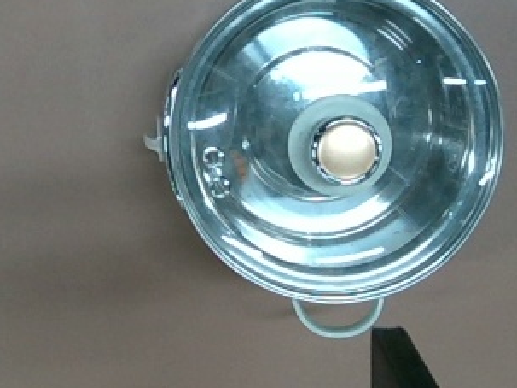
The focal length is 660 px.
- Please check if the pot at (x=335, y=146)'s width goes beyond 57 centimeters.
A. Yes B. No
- B. No
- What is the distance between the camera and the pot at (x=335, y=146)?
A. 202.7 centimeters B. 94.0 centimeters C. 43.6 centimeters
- C. 43.6 centimeters
